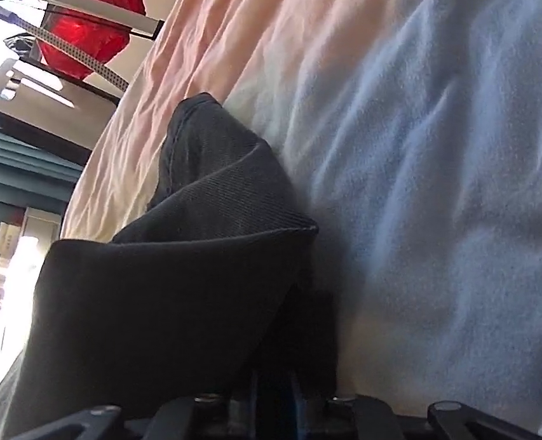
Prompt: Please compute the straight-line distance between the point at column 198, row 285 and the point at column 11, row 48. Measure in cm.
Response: around 196.4 centimetres

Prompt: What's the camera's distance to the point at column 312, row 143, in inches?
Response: around 8.4 inches

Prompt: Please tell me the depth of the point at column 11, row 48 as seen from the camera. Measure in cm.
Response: around 163.8 centimetres

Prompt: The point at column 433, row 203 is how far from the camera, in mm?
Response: around 143 millimetres

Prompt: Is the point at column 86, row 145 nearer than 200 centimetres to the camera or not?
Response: yes

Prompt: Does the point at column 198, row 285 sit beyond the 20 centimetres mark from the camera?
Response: no

